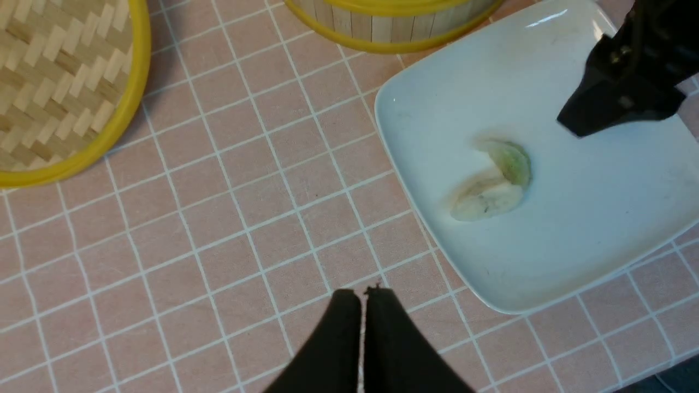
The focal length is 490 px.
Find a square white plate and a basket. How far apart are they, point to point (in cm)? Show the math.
Square white plate: at (610, 202), depth ≈ 42.0 cm
Basket: at (73, 41), depth ≈ 44.2 cm
Gap across the image ≈ 48.8 cm
Depth gap = 44.2 - 42.0 = 2.2 cm
Total distance = √(gap across the image² + depth gap²) = √(48.8² + 2.2²) = 48.8 cm
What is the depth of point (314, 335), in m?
0.092
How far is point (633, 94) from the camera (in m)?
0.273
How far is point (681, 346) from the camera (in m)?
0.399
